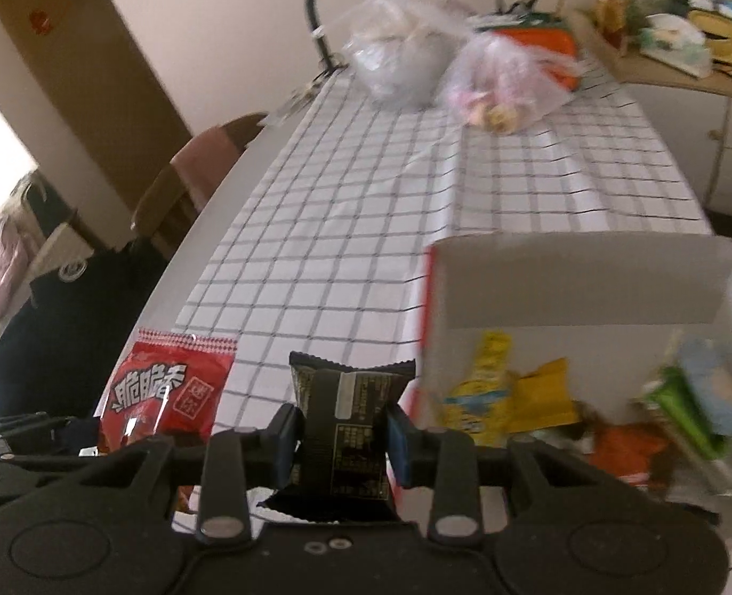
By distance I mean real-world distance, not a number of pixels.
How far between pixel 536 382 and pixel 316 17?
90.0 cm

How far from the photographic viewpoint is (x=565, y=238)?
26.5 centimetres

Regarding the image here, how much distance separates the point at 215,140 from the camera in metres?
0.865

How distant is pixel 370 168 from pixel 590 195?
1.062ft

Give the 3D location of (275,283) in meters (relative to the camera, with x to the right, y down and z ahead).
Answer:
(-0.112, -0.018, 0.487)

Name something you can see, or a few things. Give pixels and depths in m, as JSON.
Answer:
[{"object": "box", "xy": [579, 288], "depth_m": 0.295}, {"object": "black packet", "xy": [347, 437], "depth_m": 0.123}]

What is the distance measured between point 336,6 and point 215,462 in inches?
43.90

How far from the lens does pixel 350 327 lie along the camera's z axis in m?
0.408

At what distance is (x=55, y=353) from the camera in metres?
0.644

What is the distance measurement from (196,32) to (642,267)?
1250 millimetres

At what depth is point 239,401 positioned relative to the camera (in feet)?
1.274

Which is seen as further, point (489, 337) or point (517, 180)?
point (517, 180)

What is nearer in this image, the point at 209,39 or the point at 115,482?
the point at 115,482

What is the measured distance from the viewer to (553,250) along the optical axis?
10.84 inches

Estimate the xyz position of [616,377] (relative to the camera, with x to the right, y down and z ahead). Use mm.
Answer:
(217, 65, 289)

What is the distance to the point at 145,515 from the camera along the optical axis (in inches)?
2.00

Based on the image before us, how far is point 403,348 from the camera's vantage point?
1.227 feet

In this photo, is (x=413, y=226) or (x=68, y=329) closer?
(x=413, y=226)
